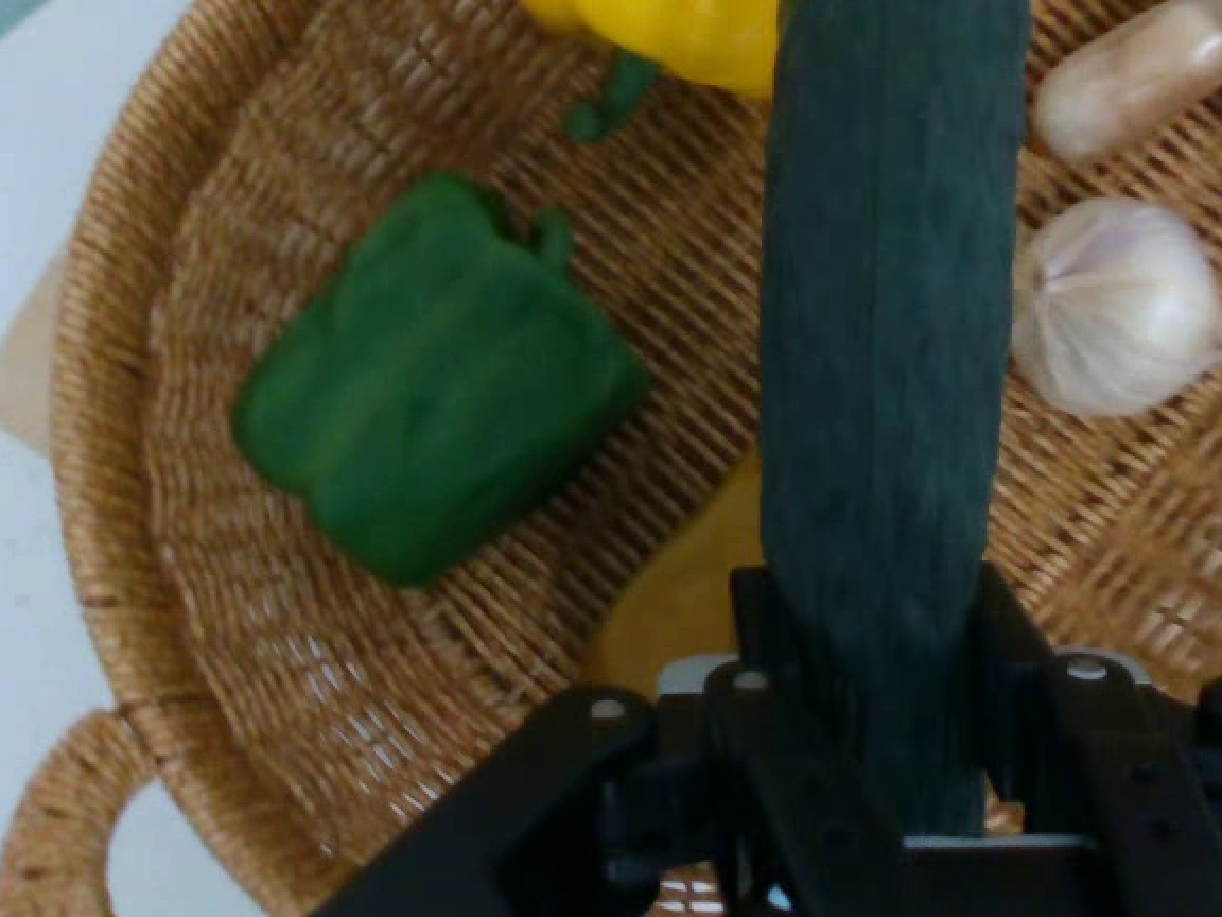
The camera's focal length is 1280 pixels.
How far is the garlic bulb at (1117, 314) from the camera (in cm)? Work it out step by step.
Physical size ≈ 4.7 cm
Edges: (1055, 219), (1170, 395)
Size in pixels = √((1170 − 1055)² + (395 − 219)²) = 210 px
Depth = focal length × physical size ÷ size in pixels = 1280 × 4.7 ÷ 210 = 28.6 cm
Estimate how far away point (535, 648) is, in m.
0.321
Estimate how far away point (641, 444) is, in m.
0.324
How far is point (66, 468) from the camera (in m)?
0.270
